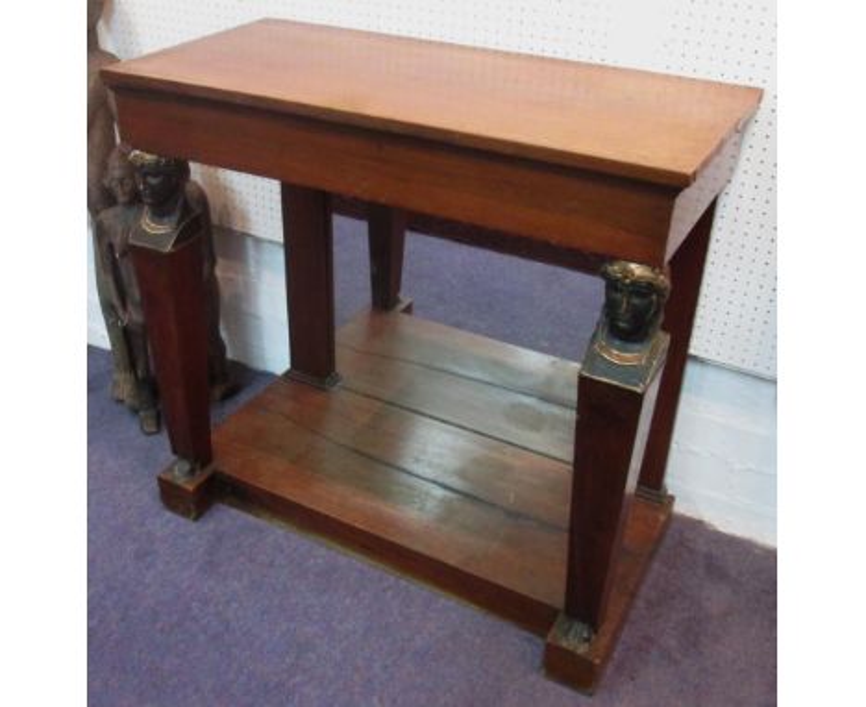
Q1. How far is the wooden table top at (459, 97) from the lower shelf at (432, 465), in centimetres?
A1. roughly 79.8 cm

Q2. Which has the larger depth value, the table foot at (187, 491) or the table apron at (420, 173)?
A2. The table foot is further away.

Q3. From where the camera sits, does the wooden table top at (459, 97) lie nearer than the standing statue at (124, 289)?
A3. Yes

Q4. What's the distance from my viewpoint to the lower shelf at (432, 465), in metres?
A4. Close to 2.527 m.

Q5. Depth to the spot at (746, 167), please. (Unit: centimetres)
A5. It's about 217.8 cm away.

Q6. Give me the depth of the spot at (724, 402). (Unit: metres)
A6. Its depth is about 2.434 m.

